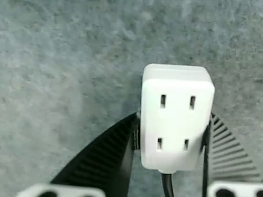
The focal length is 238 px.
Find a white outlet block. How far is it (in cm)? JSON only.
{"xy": [176, 89], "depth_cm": 10.6}
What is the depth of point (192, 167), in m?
0.126
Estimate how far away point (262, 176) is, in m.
0.081
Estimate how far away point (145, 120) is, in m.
0.113
